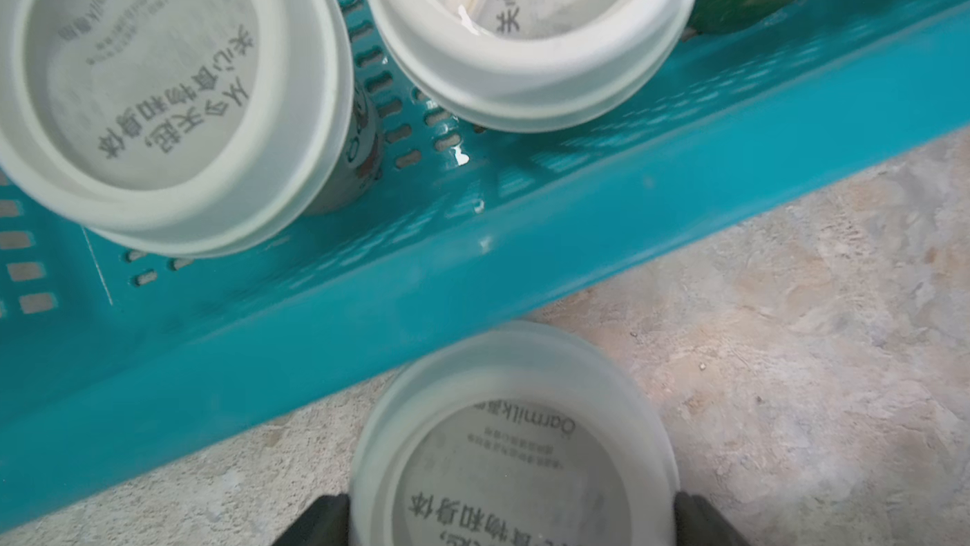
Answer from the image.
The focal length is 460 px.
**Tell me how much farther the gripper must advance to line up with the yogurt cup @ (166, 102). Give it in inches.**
Roughly 1.2 in.

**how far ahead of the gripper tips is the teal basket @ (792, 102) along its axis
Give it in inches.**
Roughly 0.6 in.

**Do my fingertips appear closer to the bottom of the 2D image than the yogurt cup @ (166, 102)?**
Yes.

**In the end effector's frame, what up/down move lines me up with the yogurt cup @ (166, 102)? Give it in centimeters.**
Up by 7.0 cm.

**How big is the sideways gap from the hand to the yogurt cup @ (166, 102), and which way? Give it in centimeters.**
Left by 6.8 cm.

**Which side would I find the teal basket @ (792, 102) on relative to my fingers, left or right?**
Right.

